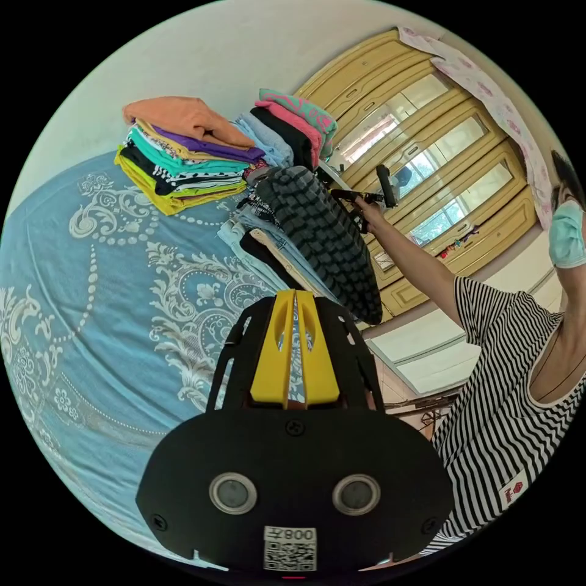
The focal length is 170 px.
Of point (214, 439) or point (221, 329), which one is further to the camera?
point (221, 329)

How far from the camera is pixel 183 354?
0.952ft

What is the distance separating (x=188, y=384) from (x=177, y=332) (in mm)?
107

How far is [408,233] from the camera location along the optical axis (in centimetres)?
143.0

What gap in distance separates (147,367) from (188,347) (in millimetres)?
96

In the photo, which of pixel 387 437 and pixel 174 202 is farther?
pixel 174 202

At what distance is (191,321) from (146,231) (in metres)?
0.286

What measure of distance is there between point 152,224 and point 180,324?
12.11 inches

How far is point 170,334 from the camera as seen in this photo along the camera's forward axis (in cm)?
28.9

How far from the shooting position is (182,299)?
33.8 cm

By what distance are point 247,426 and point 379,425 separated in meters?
0.045

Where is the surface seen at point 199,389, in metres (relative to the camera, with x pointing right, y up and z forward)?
(-0.186, -0.176, 0.278)

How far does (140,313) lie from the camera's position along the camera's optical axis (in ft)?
0.861

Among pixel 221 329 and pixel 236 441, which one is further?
pixel 221 329

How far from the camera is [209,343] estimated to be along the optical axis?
33.7cm

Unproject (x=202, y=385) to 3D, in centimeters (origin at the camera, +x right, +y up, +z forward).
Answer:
(-18.1, -17.1, 28.6)

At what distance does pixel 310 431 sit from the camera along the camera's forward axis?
0.151 ft

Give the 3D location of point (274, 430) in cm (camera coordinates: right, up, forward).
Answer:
(-0.7, -4.3, 4.6)

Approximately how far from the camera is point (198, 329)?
335mm

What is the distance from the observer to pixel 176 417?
0.725 ft

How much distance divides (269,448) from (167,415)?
0.324 metres
